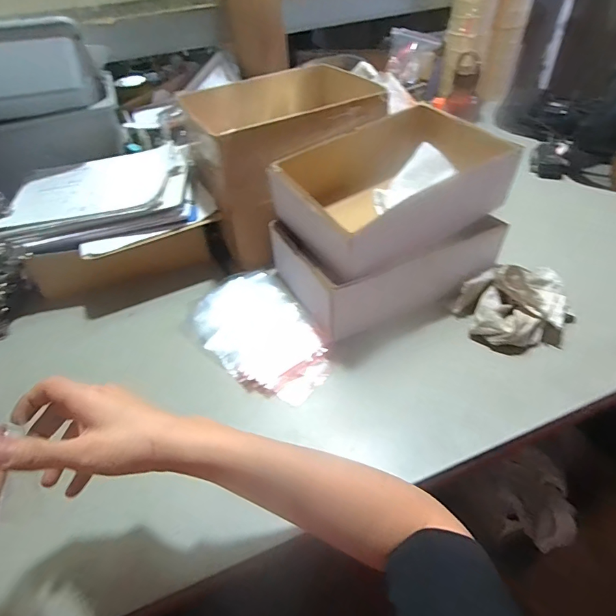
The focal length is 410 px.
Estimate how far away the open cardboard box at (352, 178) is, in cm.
61.5
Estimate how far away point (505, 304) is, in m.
0.55
